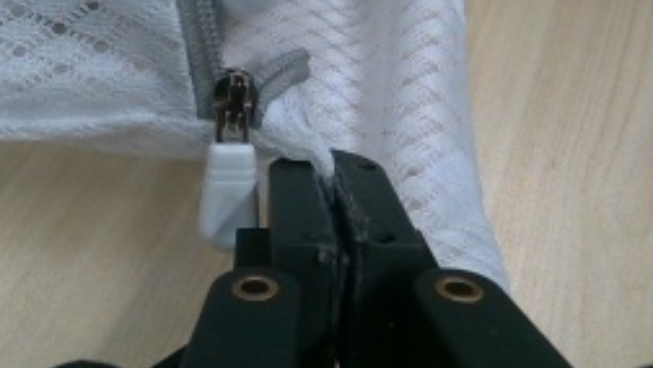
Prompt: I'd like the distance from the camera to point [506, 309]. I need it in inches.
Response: That's 2.7 inches.

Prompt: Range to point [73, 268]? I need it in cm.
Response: I'd say 11.8 centimeters.

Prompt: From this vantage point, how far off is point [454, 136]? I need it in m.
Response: 0.126 meters.

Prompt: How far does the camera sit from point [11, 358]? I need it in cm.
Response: About 10.9 centimeters.

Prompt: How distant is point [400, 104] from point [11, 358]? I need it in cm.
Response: Just about 9.8 centimeters.

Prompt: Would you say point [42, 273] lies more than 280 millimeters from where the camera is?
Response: No.

